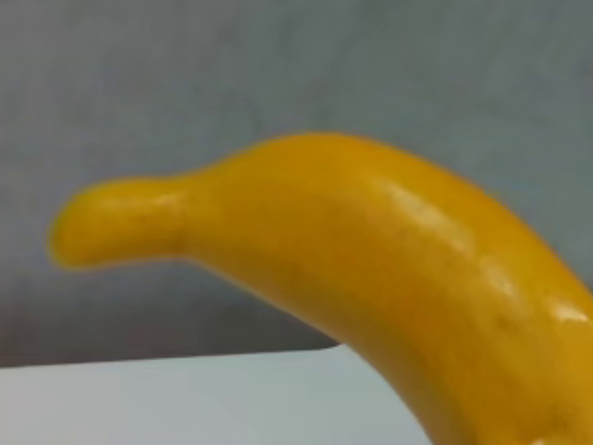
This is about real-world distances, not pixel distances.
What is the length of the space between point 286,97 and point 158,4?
0.276 ft

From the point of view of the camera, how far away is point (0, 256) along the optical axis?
0.553 metres

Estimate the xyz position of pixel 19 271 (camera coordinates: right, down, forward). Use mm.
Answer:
(-135, 24, 562)

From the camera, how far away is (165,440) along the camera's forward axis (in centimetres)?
51.9

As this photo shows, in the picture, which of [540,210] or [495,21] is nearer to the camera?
[495,21]

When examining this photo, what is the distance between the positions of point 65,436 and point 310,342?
183 mm

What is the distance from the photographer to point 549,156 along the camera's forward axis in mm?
646

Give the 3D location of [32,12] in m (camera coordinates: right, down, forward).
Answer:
(-0.113, -0.091, 0.490)

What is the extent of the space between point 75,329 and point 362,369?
15.1 centimetres

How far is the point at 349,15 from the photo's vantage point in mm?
545

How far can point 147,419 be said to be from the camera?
528 mm

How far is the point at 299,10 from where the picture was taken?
534 millimetres

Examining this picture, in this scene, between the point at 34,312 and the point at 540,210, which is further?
the point at 540,210

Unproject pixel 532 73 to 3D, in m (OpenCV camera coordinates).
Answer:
(0.128, -0.081, 0.606)

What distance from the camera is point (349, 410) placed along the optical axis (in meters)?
0.570

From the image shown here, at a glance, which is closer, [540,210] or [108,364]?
[108,364]

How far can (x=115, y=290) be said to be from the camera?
1.931 feet

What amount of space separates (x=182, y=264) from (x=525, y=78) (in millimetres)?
210

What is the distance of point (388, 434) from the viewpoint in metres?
0.561

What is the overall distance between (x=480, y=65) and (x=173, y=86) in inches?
6.57

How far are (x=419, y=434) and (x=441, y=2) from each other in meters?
0.217
